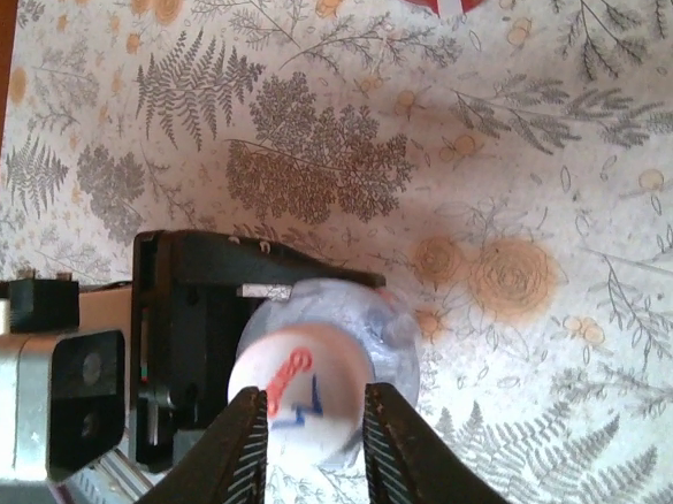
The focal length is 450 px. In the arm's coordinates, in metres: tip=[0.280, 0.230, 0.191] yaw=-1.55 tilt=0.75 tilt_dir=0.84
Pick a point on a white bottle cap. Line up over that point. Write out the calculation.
White bottle cap: pixel (313, 369)
Going straight down, the gripper lands at: (330, 399)
Gap right in the picture ≈ -0.005 m
Gap up in the picture ≈ 0.006 m
Picture right, in the arm's axes = (cos(yaw), sin(yaw)) = (cos(-1.55), sin(-1.55)) = (0.021, -1.000)
Picture up, in the arm's axes = (-sin(yaw), cos(yaw)) = (1.000, 0.021)
Move = gap right × picture right + gap up × picture up = -0.005 × (0.021, -1.000) + 0.006 × (1.000, 0.021) = (0.006, 0.005) m
Goal = tip + move = (0.280, 0.230) + (0.006, 0.005) = (0.286, 0.235) m
Length of the move = √(0.006² + 0.005²) = 0.008 m
Lined up before moving (within 0.02 m)? 0.008 < 0.02, so yes
